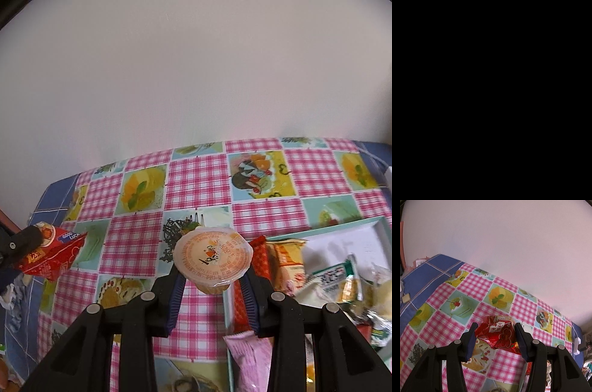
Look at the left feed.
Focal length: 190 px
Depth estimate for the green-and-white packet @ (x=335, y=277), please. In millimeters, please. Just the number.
163

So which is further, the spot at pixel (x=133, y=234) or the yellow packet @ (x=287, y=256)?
spot at pixel (x=133, y=234)

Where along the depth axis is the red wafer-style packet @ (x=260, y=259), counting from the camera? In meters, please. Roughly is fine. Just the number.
0.21

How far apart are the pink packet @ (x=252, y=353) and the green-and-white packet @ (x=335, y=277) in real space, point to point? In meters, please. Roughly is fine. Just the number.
0.14

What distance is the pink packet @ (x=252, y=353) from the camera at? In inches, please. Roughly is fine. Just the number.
5

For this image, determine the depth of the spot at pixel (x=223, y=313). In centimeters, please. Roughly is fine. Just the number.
21

